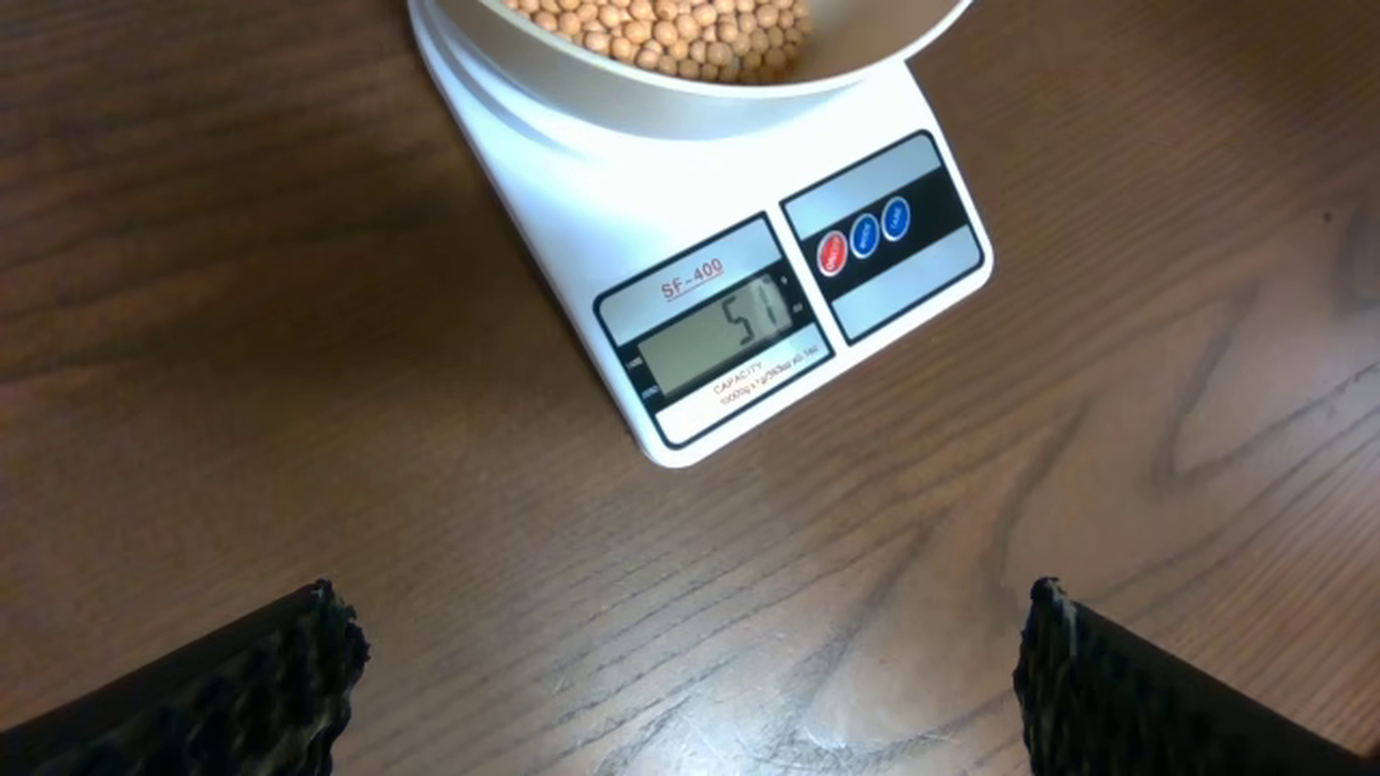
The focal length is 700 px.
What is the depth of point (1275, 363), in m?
0.309
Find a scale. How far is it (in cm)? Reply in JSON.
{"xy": [749, 255], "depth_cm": 23.2}
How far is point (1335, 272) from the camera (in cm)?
32.4
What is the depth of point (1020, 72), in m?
0.293
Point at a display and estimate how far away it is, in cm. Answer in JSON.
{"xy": [740, 322], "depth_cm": 23.1}
